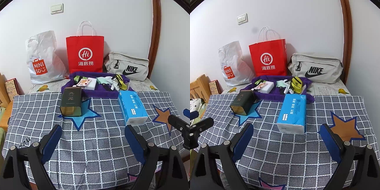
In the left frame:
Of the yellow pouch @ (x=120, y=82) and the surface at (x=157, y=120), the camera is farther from the yellow pouch @ (x=120, y=82).
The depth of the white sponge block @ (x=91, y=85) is 460 mm.
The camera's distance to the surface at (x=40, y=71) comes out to 445 mm.
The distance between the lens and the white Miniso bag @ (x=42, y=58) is 402 mm.
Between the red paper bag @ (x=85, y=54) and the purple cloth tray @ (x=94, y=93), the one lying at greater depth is the red paper bag.
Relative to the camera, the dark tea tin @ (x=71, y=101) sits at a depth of 325 mm.
